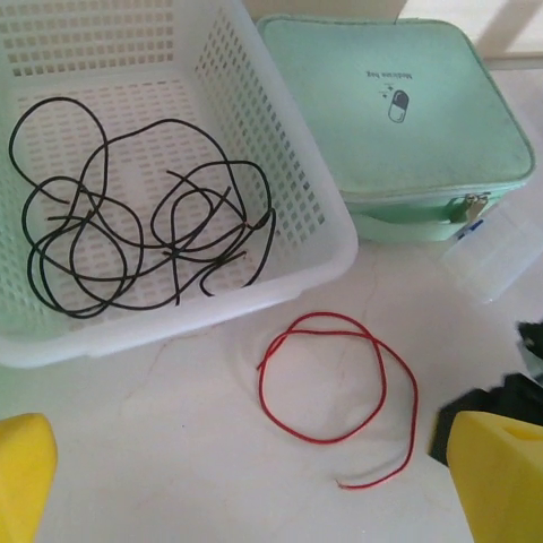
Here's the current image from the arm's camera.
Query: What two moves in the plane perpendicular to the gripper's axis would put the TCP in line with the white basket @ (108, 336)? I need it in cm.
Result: 8.3 to the left, 7.7 down
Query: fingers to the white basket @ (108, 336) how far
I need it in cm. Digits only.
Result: 18.8
